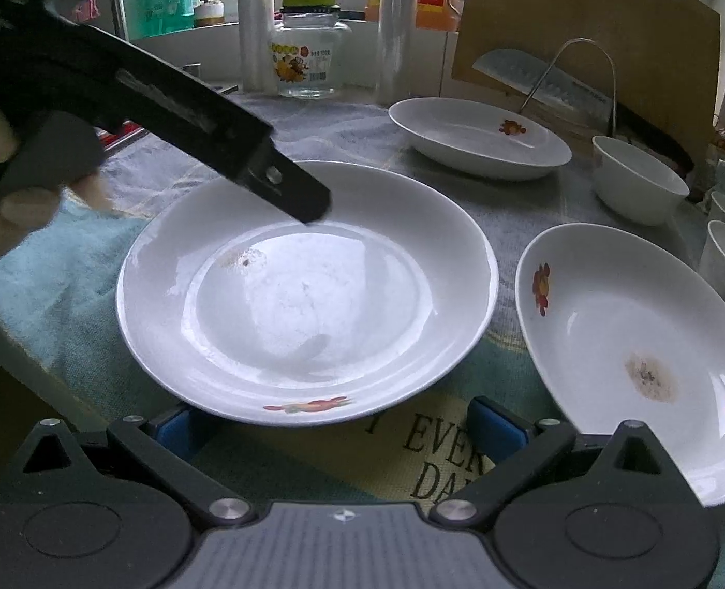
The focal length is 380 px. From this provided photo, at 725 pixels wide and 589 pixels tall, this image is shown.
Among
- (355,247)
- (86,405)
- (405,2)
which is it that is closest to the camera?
(86,405)

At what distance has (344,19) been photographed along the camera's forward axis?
0.481m

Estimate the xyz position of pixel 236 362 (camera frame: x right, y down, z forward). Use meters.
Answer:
(-0.054, 0.029, 0.158)

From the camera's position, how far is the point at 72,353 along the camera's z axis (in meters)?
0.160

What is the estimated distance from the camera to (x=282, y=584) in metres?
0.038

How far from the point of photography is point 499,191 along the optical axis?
30.3 cm

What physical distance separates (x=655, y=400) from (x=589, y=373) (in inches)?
1.81

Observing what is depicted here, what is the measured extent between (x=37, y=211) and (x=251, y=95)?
1.493 feet

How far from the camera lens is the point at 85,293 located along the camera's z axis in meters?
0.189

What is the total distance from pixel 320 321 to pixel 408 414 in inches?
2.36

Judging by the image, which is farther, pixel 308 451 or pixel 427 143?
pixel 427 143

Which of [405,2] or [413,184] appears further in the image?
[405,2]

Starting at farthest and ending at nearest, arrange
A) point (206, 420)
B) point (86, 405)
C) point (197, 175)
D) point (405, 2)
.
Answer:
point (405, 2), point (197, 175), point (86, 405), point (206, 420)

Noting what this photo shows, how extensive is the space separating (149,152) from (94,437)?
350 mm

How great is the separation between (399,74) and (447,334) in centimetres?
42.2

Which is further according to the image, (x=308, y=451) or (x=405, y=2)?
(x=405, y=2)

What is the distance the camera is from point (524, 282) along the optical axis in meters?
0.174

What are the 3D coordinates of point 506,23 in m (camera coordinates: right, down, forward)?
(0.178, -0.328, 0.358)

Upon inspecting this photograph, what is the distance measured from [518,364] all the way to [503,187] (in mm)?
188

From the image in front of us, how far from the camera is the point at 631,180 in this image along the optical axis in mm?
258

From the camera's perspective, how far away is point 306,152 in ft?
1.052

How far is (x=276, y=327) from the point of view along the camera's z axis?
0.176 m

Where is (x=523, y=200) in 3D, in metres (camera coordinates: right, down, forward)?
(0.136, -0.080, 0.298)
